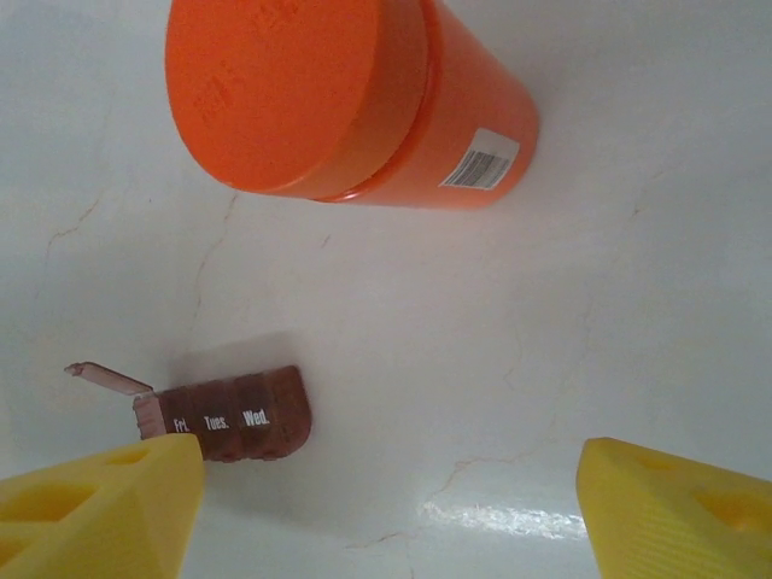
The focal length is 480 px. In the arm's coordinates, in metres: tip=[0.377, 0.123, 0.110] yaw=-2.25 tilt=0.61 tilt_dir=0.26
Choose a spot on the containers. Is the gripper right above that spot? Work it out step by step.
Containers: pixel (229, 416)
Going straight down, the gripper lands at: (514, 353)
Gap right in the picture ≈ -0.129 m
Gap up in the picture ≈ -0.044 m
Picture right, in the arm's axes = (cos(yaw), sin(yaw)) = (cos(-2.25), sin(-2.25)) = (-0.628, -0.778)
Picture up, in the arm's axes = (-sin(yaw), cos(yaw)) = (0.778, -0.628)
Move = gap right × picture right + gap up × picture up = -0.129 × (-0.628, -0.778) + (-0.044) × (0.778, -0.628) = (0.047, 0.128) m
Goal = tip + move = (0.377, 0.123) + (0.047, 0.128) = (0.424, 0.251) m
Distance to move = √(0.047² + 0.128²) = 0.136 m
Lined up (within 0.02 m)? 0.136 ≥ 0.02, so no
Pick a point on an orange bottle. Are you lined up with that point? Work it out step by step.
Orange bottle: pixel (350, 97)
Going straight down, the gripper lands at: (514, 353)
Gap right in the picture ≈ 0.000 m
Gap up in the picture ≈ 0.065 m
Picture right, in the arm's axes = (cos(yaw), sin(yaw)) = (cos(-2.25), sin(-2.25)) = (-0.628, -0.778)
Picture up, in the arm's axes = (-sin(yaw), cos(yaw)) = (0.778, -0.628)
Move = gap right × picture right + gap up × picture up = 0.000 × (-0.628, -0.778) + 0.065 × (0.778, -0.628) = (0.051, -0.041) m
Goal = tip + move = (0.377, 0.123) + (0.051, -0.041) = (0.428, 0.082) m
Distance to move = √(0.051² + (-0.041)²) = 0.065 m
Lined up (within 0.02 m)? 0.065 ≥ 0.02, so no
